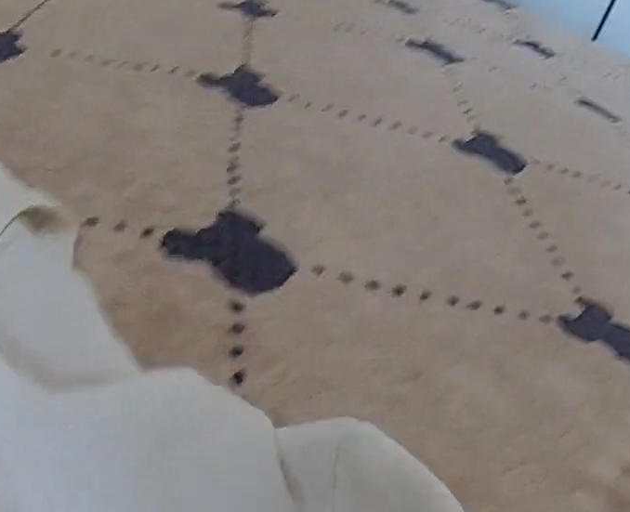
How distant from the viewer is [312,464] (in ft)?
0.56

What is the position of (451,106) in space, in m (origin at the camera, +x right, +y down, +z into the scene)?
(0.115, -0.135, 0.598)

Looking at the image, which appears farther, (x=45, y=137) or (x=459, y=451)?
(x=45, y=137)

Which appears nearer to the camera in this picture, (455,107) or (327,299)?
(327,299)

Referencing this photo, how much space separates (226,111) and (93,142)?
0.11m

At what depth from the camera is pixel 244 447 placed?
0.585 ft

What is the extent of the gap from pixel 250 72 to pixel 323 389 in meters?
0.34

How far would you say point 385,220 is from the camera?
0.40 meters

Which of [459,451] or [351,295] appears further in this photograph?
[351,295]

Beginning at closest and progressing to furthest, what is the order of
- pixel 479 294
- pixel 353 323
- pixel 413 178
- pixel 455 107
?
pixel 353 323
pixel 479 294
pixel 413 178
pixel 455 107

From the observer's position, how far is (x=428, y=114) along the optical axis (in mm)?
567

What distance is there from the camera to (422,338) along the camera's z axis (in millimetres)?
314

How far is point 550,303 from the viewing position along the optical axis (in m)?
0.37

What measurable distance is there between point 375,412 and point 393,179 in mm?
219

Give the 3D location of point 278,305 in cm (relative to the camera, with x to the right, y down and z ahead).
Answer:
(-1.6, 2.1, 30.5)

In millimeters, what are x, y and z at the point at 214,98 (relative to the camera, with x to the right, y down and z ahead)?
(-73, -113, 480)

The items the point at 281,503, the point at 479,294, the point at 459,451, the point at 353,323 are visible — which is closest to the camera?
the point at 281,503

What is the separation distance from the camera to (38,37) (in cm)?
51.2

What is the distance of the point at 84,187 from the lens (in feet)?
1.13

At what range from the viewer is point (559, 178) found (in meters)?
0.54

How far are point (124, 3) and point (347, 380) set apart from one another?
0.51 m

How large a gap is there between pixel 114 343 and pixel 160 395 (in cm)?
3.9

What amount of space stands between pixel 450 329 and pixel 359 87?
30.5 cm
